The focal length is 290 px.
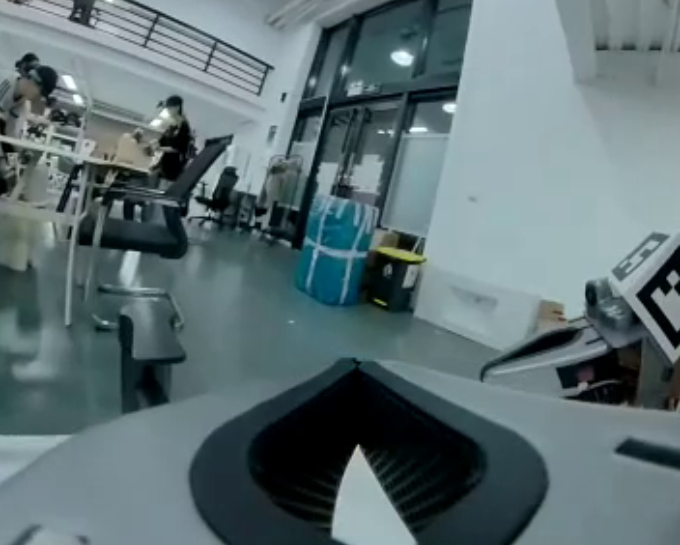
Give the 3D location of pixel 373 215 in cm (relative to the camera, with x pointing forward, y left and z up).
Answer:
(245.1, -28.8, 48.6)

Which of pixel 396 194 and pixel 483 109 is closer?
pixel 483 109

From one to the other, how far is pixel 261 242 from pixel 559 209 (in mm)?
4183

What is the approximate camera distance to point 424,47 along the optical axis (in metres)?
3.18

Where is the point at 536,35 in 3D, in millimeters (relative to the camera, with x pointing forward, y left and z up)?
(1856, -1877, 2195)

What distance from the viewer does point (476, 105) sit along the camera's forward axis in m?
2.39

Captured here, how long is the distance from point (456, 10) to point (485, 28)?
1205mm

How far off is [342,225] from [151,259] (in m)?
1.75

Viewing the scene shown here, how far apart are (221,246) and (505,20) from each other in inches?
170.17

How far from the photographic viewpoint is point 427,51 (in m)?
3.21

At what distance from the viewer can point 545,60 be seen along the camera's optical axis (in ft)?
6.07

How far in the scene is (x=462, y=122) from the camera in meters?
2.51

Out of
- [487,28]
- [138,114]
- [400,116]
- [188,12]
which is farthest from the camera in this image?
[138,114]

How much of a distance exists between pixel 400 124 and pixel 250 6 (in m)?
4.68

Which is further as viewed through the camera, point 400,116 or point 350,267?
point 400,116

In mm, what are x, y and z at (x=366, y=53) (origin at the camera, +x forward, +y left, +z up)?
(4026, -400, 3658)

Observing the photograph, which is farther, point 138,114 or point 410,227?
point 138,114

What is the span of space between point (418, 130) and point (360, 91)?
1251mm

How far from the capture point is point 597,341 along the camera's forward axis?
179 millimetres

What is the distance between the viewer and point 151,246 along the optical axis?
1.24 metres

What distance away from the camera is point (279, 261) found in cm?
372.1

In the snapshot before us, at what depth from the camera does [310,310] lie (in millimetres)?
2307

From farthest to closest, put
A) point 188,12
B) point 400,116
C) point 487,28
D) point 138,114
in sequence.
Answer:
point 138,114 → point 188,12 → point 400,116 → point 487,28
